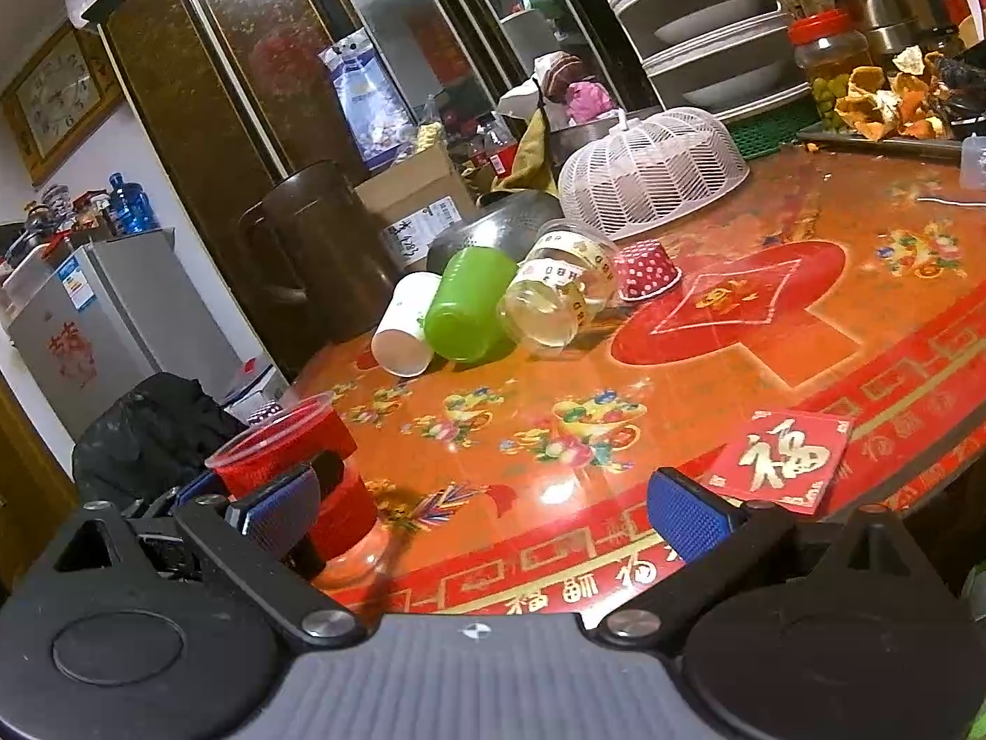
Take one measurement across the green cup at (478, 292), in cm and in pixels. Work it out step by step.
Actual size ~ 9.8 cm
Opposite edges: (451, 360), (497, 249)
Apparent size = sqrt((497 - 451)**2 + (360 - 249)**2) = 120 px
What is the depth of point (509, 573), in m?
0.191
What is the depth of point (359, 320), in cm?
73.0
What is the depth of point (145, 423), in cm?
107.0
